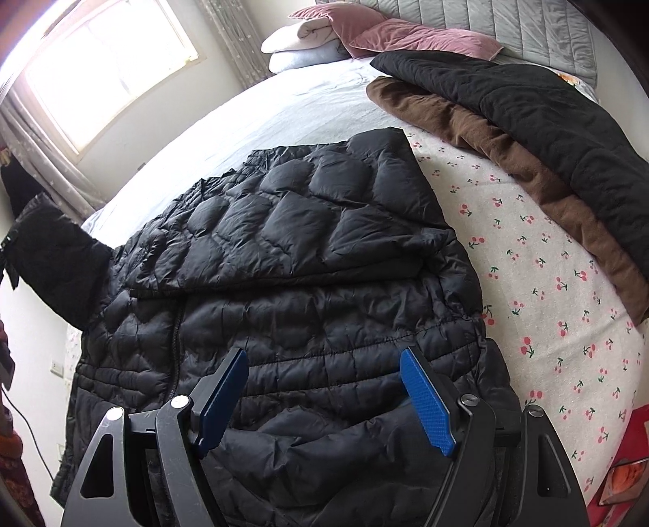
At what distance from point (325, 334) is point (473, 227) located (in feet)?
0.589

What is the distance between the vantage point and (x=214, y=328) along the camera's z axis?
0.686ft

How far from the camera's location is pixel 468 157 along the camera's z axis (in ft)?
0.883

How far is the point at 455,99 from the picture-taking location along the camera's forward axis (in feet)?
0.800

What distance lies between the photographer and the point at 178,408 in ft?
0.214

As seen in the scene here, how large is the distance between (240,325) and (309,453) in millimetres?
123

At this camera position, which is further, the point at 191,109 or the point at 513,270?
the point at 191,109

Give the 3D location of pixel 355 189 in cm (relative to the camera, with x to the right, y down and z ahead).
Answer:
(2.9, -9.3, 23.2)

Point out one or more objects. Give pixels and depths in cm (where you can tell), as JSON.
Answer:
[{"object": "black quilted puffer jacket", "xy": [283, 283], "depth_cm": 20.6}, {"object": "folded black garment", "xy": [527, 109]}, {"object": "cherry-print sheet", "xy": [547, 283]}]

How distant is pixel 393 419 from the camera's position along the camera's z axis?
0.417ft

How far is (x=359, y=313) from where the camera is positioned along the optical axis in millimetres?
182

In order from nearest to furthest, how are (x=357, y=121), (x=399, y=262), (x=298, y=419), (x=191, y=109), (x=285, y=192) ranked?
(x=298, y=419) → (x=399, y=262) → (x=285, y=192) → (x=357, y=121) → (x=191, y=109)

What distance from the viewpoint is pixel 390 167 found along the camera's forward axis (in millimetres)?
230

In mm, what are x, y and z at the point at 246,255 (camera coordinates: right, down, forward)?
(-74, -27, 224)

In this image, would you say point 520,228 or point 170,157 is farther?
point 170,157

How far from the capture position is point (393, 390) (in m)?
0.144

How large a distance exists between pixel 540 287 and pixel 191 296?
35.1cm

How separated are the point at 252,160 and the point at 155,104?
2131 mm
